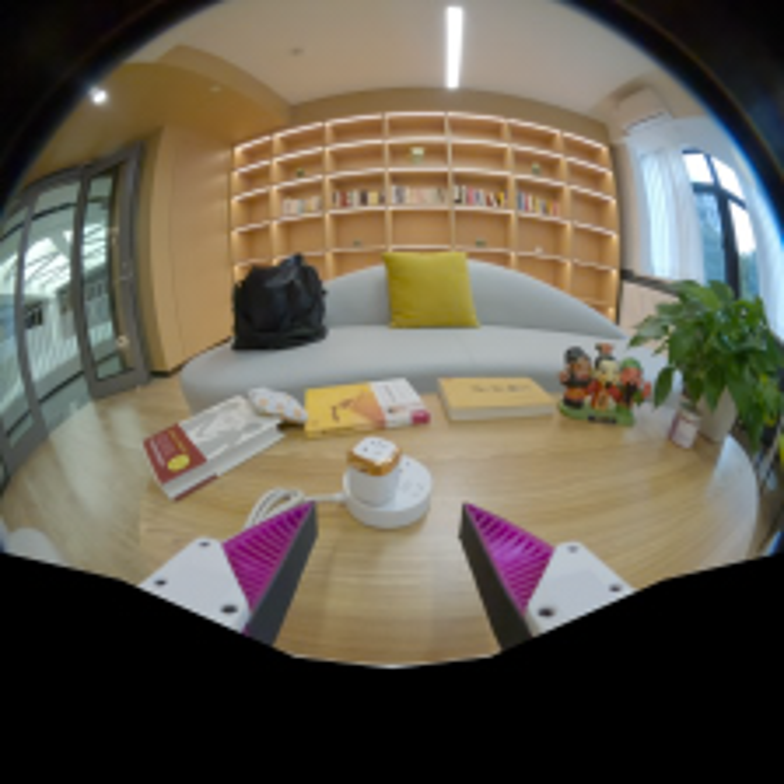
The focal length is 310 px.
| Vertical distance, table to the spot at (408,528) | 0.00 m |
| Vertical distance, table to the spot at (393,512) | 0.03 m |
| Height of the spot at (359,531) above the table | 0.00 m |
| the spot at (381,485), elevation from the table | 0.06 m |
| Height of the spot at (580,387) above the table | 0.06 m |
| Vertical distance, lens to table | 0.26 m |
